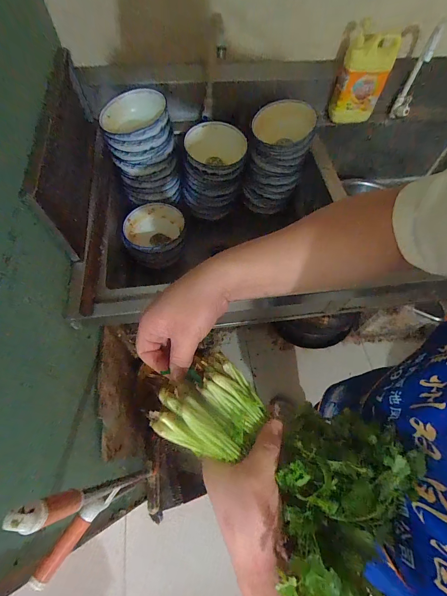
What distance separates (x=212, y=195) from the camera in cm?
100.2

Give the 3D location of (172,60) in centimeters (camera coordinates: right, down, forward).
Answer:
(-16.2, -75.4, 92.6)

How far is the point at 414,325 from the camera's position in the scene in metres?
1.295

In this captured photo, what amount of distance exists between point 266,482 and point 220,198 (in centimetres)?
93.1

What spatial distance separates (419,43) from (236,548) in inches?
56.64

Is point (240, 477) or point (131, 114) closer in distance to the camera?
point (240, 477)

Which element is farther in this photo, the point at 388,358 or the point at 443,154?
the point at 388,358

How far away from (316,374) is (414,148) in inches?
40.89

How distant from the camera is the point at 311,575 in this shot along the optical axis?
204mm

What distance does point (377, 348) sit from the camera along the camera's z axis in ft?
4.539

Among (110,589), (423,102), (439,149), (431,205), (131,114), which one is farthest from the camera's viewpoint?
(439,149)

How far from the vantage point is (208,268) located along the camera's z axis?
287mm

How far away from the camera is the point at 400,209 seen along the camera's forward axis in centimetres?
29.3

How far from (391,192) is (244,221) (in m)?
0.805

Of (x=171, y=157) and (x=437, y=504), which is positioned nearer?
(x=437, y=504)

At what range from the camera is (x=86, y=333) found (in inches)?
30.41

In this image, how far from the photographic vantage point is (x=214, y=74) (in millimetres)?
958

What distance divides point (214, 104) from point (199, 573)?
1691mm

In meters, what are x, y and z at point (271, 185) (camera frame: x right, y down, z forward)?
(0.167, -0.390, 0.992)

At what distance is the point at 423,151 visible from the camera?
1155mm

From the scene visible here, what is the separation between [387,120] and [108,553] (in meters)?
1.877

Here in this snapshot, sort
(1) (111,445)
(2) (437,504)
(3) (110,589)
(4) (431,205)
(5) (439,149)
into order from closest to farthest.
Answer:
(2) (437,504) → (4) (431,205) → (1) (111,445) → (3) (110,589) → (5) (439,149)

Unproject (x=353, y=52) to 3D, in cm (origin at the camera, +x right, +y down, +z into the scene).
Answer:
(39.7, -74.9, 88.4)
